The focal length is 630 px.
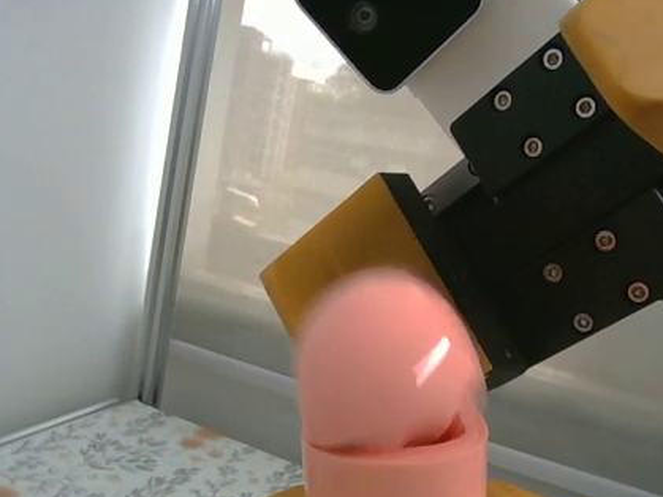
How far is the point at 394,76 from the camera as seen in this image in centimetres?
17.6

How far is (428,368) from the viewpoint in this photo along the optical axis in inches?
2.54

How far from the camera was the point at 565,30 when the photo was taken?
0.258ft

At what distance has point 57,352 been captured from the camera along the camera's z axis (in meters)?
0.80

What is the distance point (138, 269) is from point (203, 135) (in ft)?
0.69

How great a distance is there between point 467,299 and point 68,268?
0.73 m

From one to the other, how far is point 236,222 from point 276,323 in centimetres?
15.6

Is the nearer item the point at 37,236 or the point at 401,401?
the point at 401,401

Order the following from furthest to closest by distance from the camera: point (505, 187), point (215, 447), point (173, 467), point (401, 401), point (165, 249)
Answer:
point (165, 249) > point (215, 447) > point (173, 467) > point (505, 187) > point (401, 401)

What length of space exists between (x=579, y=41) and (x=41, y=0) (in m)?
0.73

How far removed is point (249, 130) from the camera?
89.3 cm

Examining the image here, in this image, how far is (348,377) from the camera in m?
0.06

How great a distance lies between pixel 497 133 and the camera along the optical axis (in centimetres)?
16.2

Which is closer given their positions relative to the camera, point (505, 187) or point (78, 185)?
point (505, 187)

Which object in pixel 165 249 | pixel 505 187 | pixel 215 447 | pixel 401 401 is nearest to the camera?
pixel 401 401

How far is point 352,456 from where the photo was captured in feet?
0.21

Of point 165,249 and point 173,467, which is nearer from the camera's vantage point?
point 173,467

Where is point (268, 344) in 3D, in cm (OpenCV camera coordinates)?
(-9.0, 13.9, 90.3)

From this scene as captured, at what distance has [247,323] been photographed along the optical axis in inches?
36.06

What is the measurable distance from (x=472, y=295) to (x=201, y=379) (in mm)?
831

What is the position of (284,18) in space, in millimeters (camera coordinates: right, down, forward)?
(-62, -308, 864)

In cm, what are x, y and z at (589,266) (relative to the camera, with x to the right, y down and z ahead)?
(6.5, 0.5, 15.3)

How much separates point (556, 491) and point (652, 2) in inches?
30.33
